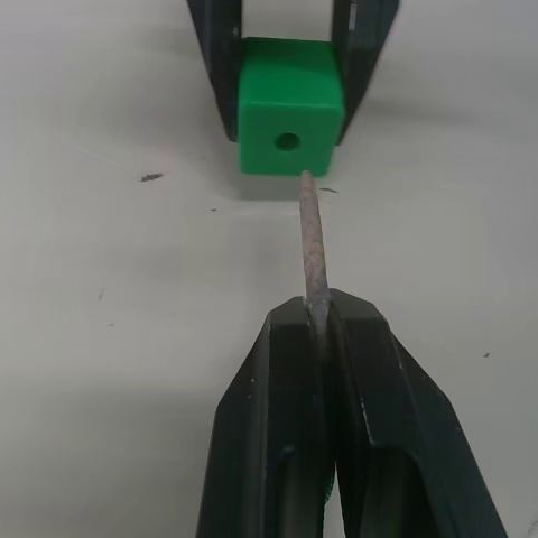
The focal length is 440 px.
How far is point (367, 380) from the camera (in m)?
0.065
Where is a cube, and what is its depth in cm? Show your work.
Pixel: (290, 112)
Endpoints: (288, 174), (294, 40)
Size in pixels = sqrt((294 - 288)^2 + (174 - 40)^2) = 134 px
Actual size: about 3.8 cm
Distance = focal length * actual size / size in pixels = 440 * 3.8 / 134 = 12.5 cm
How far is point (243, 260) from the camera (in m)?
0.131
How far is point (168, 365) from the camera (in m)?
0.112
